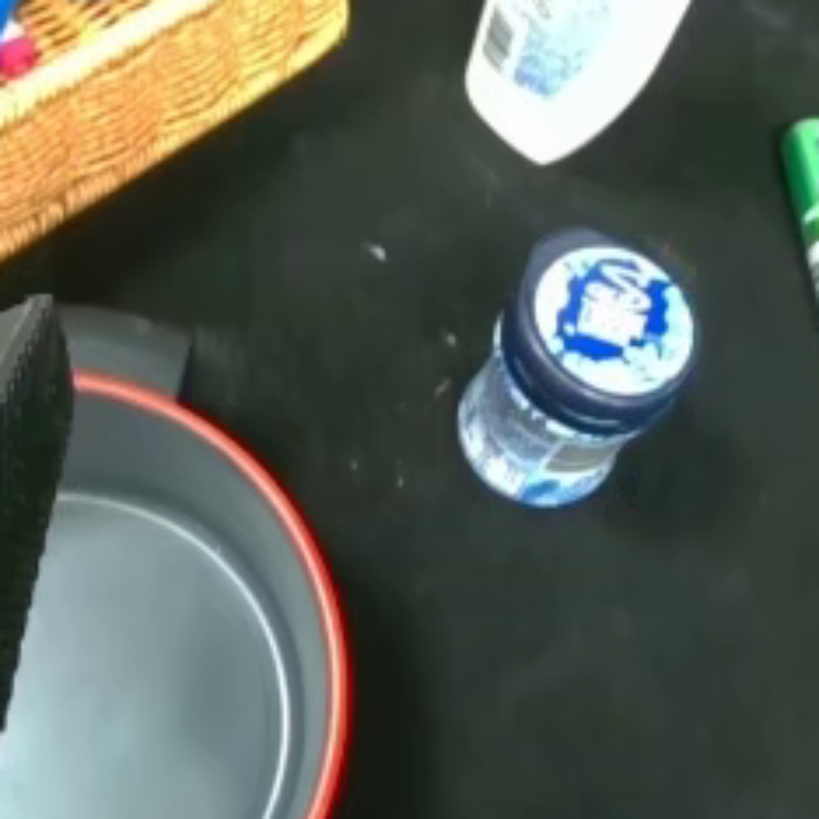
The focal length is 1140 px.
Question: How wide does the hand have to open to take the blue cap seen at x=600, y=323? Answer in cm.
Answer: 4.5 centimetres

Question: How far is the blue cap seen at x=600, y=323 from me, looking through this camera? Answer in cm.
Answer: 27.4 centimetres

